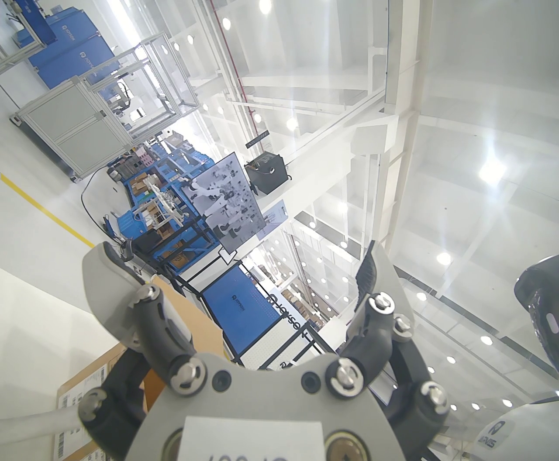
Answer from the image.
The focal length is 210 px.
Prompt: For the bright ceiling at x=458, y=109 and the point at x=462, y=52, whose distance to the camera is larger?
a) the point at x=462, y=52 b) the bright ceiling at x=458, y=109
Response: b

